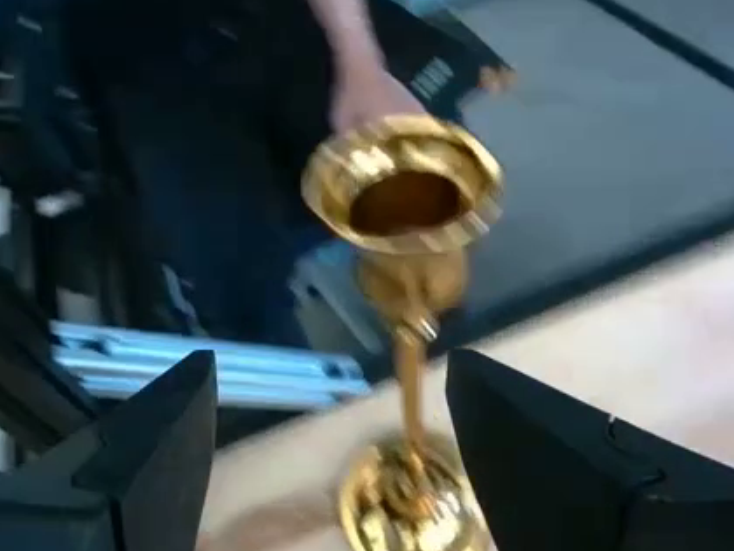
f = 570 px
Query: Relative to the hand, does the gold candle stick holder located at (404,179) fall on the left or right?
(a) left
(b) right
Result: b
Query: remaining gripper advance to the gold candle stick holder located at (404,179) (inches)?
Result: 0.4 in.
